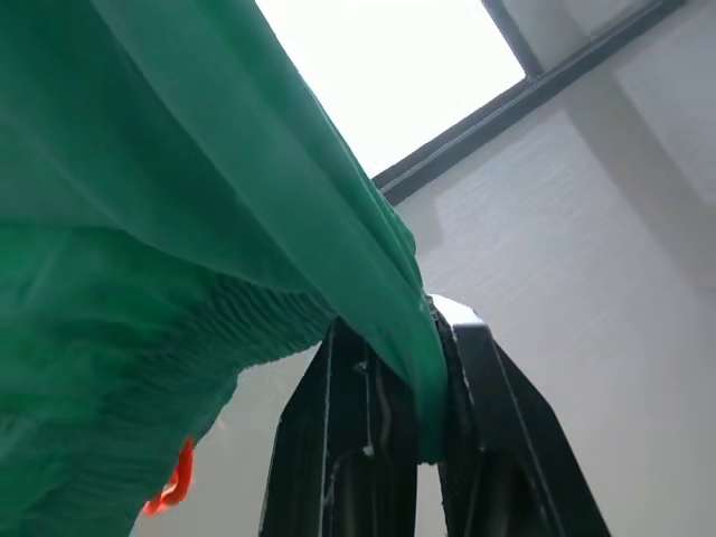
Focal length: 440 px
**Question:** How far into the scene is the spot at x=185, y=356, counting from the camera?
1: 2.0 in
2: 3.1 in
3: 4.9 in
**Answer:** 3: 4.9 in

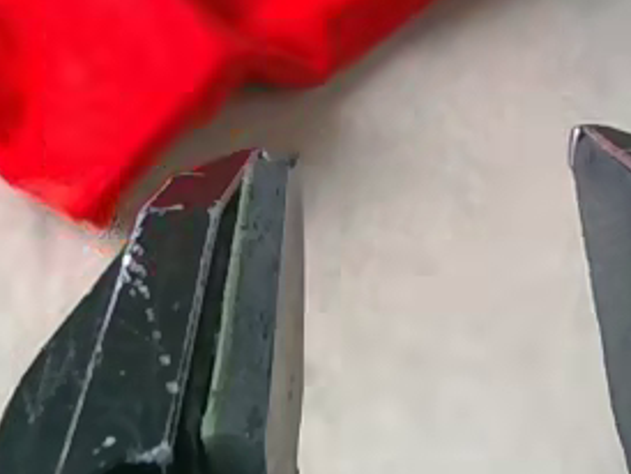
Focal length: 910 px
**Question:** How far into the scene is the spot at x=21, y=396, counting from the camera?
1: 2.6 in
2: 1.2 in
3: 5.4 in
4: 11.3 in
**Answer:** 1: 2.6 in

